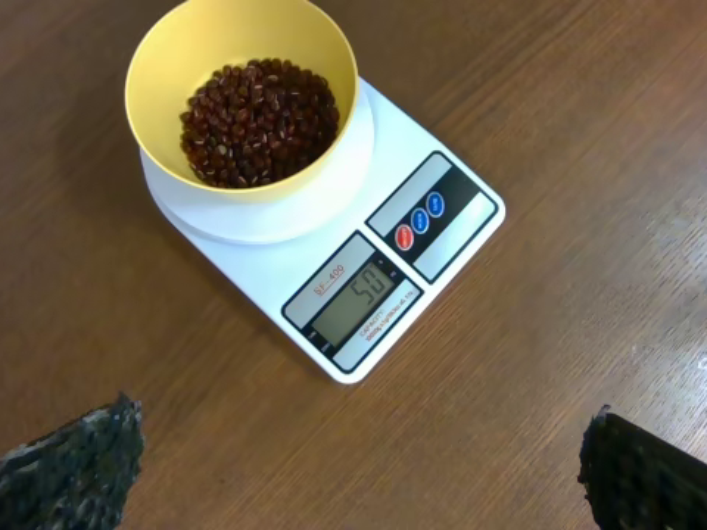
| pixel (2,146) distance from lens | 13 in |
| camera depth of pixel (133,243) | 12 in |
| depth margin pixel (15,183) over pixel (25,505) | 10 in |
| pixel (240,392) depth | 11 in |
